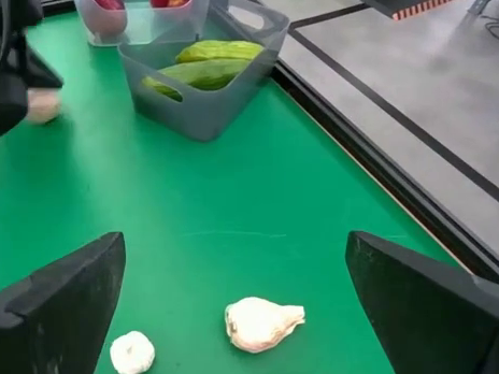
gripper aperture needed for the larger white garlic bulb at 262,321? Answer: I'd put it at 3.8 centimetres.
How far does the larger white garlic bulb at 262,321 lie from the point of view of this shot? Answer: I'd estimate 26.8 centimetres.
